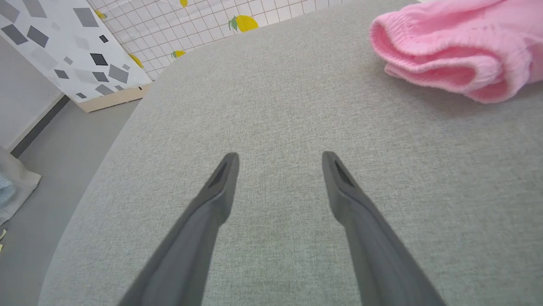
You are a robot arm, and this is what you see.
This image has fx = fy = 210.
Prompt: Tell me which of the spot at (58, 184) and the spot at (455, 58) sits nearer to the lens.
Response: the spot at (455, 58)

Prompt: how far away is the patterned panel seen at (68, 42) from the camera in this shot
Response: 90.4 cm

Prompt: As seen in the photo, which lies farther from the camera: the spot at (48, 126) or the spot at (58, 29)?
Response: the spot at (48, 126)

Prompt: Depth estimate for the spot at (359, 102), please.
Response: 19.4 cm

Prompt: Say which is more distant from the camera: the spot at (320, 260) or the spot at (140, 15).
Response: the spot at (140, 15)

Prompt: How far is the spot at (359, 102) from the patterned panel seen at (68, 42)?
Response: 131.0 cm

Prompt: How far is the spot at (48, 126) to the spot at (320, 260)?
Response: 204.7 cm

